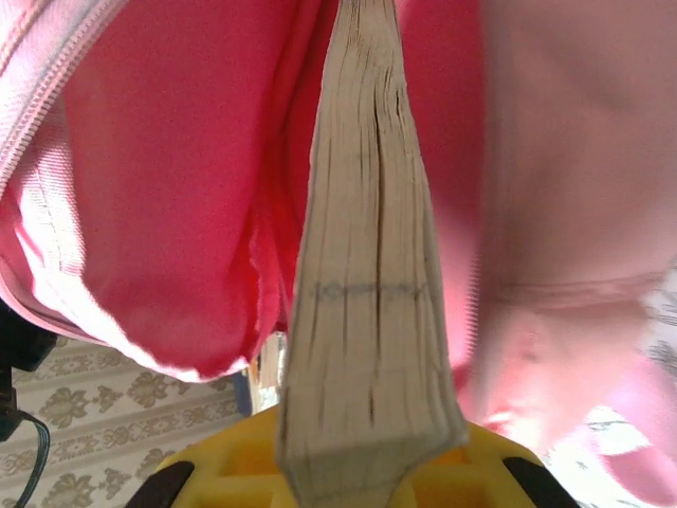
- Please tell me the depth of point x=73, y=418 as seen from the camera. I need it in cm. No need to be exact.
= 71
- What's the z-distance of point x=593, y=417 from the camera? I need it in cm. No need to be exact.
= 23
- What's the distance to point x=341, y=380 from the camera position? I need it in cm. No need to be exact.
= 5
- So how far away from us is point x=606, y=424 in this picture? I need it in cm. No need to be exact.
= 22
